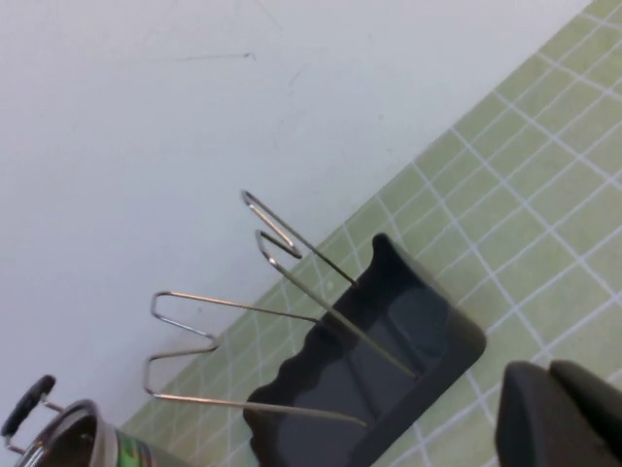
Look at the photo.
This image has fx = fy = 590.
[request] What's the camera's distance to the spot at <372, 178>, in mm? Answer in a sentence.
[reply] The spot at <372, 178> sits 585 mm from the camera.
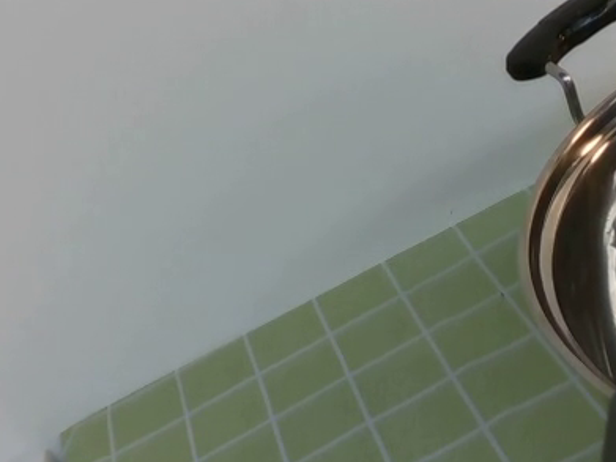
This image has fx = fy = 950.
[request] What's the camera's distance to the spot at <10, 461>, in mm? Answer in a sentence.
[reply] The spot at <10, 461> sits 623 mm from the camera.
